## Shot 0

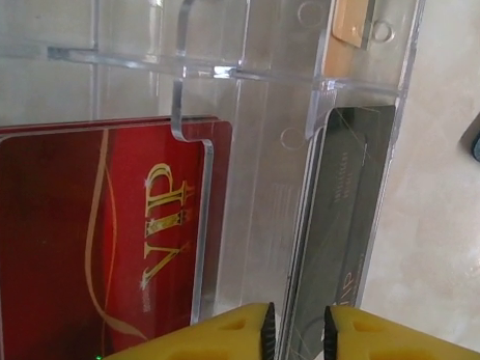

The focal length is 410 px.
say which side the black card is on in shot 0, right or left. Right.
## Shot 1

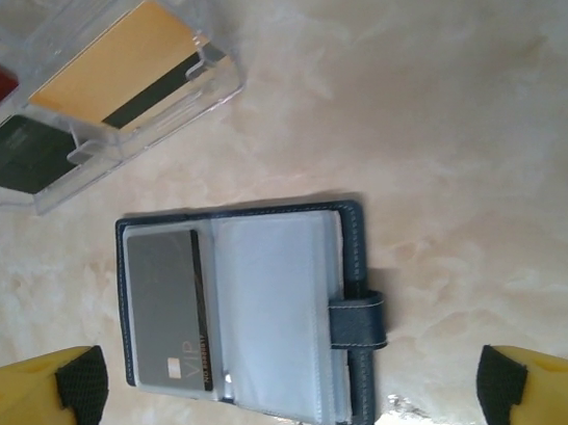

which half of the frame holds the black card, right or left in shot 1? Left.
